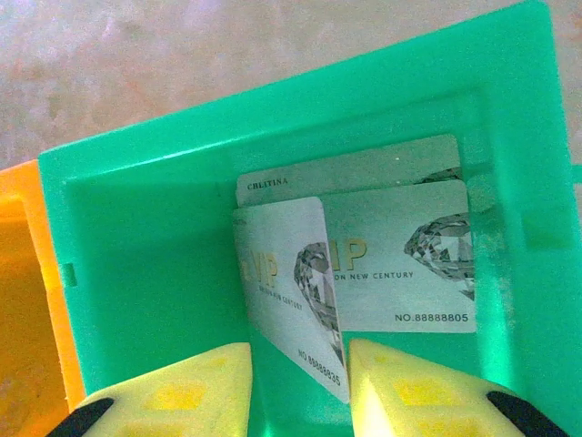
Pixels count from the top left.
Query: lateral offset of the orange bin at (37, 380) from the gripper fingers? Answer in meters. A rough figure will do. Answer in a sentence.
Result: The horizontal offset in the image from the tool tip to the orange bin at (37, 380) is 0.14 meters left.
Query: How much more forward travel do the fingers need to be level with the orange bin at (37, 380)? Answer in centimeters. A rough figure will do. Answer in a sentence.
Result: The axial distance from the jaws to the orange bin at (37, 380) is 7 centimeters.
